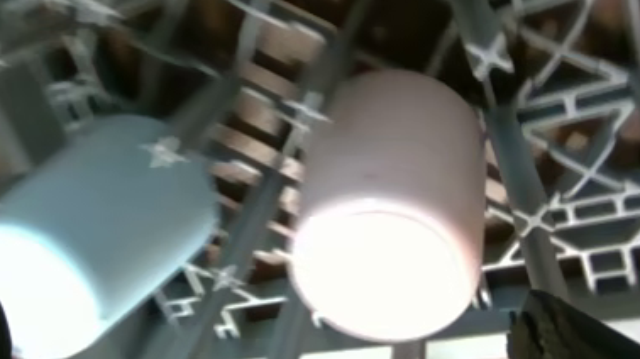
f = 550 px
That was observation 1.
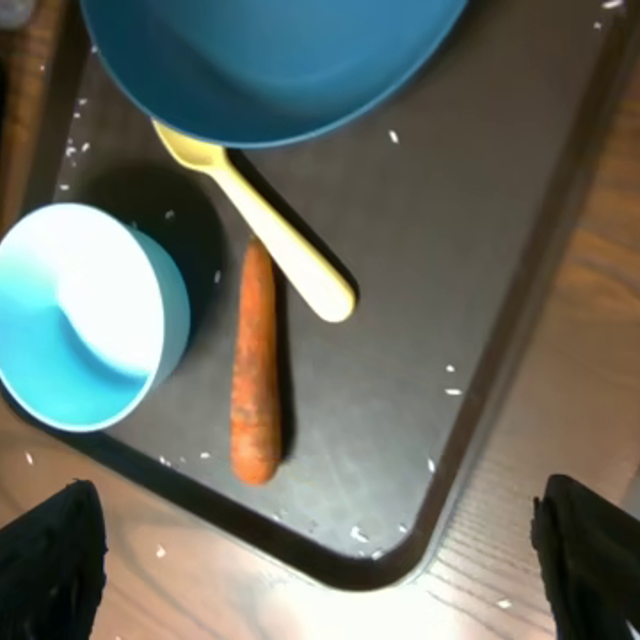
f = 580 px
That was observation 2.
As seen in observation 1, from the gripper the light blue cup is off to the left.
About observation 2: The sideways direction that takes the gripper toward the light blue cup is left.
